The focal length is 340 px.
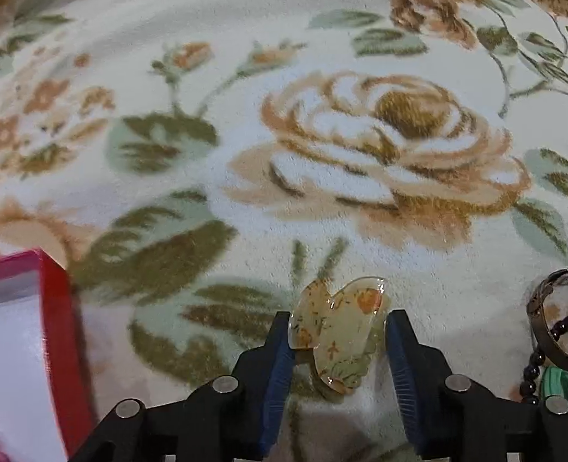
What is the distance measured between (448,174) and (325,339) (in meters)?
0.10

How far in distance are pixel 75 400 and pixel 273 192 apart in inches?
4.79

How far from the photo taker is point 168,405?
0.257ft

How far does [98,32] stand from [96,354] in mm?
224

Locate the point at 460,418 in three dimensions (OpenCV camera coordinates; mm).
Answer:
(40, 45, 62)

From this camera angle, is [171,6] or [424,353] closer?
[424,353]

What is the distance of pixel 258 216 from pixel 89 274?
8.4 centimetres

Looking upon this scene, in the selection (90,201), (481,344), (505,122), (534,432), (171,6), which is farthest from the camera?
(171,6)

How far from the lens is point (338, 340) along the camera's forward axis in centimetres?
10.6

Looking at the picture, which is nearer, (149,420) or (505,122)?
(149,420)

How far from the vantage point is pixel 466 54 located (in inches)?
8.14

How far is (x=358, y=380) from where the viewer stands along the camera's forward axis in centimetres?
10.5

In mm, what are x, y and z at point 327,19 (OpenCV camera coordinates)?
(25, -153, 207)

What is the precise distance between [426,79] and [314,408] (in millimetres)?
194

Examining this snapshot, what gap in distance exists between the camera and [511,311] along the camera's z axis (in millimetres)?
124

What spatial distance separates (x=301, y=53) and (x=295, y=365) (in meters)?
0.17

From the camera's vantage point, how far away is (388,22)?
213mm

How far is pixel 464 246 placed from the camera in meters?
0.14

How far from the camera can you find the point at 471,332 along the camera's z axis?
4.79 inches

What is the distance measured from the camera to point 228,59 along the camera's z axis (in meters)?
0.18

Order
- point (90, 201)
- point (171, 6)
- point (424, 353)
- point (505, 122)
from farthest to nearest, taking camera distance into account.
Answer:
1. point (171, 6)
2. point (505, 122)
3. point (90, 201)
4. point (424, 353)

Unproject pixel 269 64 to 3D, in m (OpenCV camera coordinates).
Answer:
(-0.012, -0.098, 0.181)
